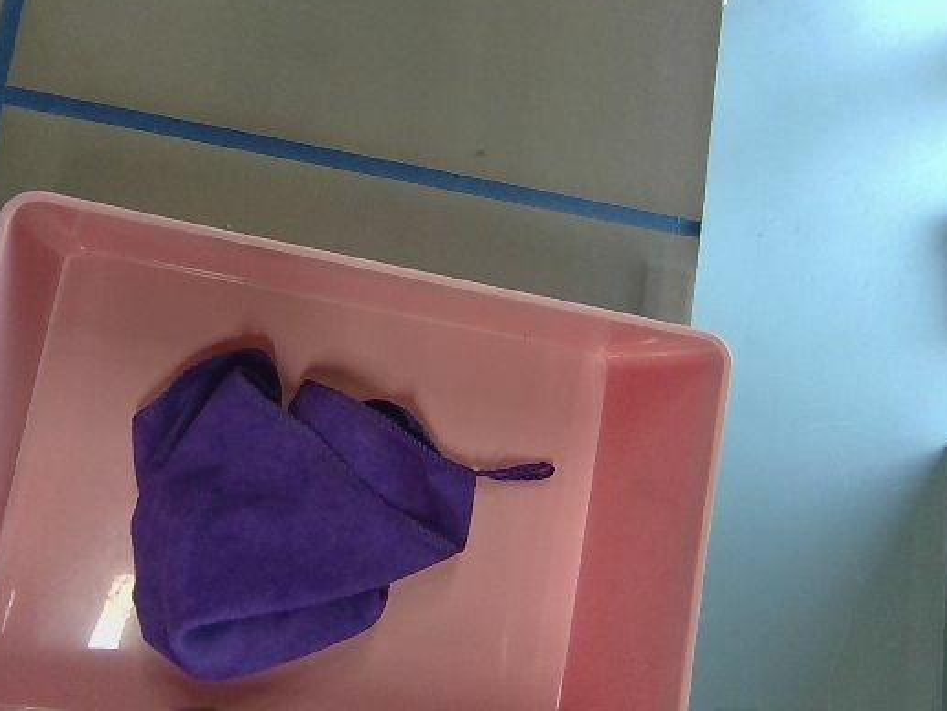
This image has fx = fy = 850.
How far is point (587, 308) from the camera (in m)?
0.386
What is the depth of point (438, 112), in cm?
48.3
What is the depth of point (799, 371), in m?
1.496
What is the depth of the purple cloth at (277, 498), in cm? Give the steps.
Actual span ≈ 15.8 cm
Endpoints: (139, 614), (391, 404)
Span in the image = √((391 − 139)² + (614 − 404)²) = 328 px
Depth = focal length × actual span / span in the image = 850 × 15.8 / 328 = 40.9 cm
